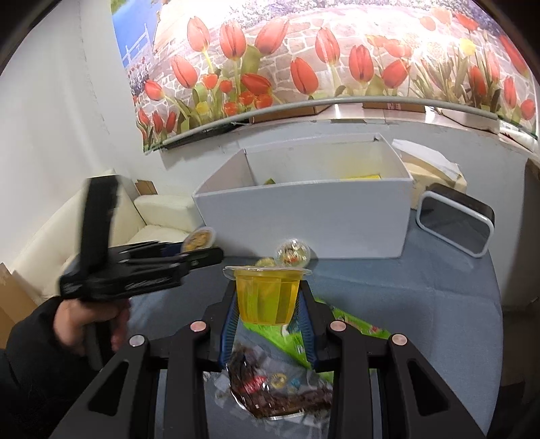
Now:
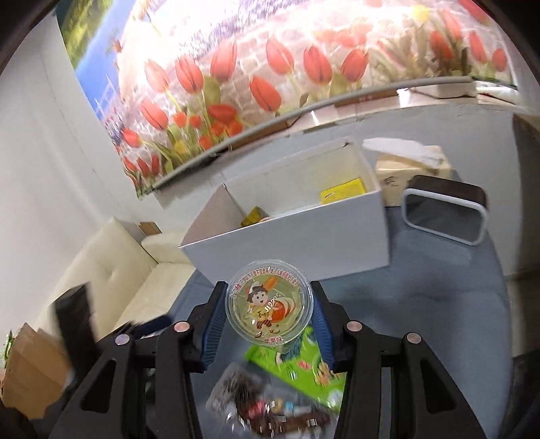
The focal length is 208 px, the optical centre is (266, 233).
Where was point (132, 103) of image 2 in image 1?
[164, 56]
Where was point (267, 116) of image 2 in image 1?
[300, 97]
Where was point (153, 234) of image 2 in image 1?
[148, 194]
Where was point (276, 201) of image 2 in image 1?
[292, 178]
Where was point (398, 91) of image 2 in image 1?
[426, 109]
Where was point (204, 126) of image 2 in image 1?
[233, 92]
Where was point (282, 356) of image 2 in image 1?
[289, 328]
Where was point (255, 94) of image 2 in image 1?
[294, 74]
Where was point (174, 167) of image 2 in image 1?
[190, 127]
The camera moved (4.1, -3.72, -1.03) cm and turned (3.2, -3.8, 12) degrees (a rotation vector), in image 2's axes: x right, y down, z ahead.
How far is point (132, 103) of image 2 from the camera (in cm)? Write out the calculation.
In image 1: (164, 56)
Lens distortion: too large to triangulate
Depth ~ 49.6 cm
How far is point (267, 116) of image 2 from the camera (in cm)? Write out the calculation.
In image 1: (300, 97)
Lens distortion: too large to triangulate
Depth ~ 45.7 cm
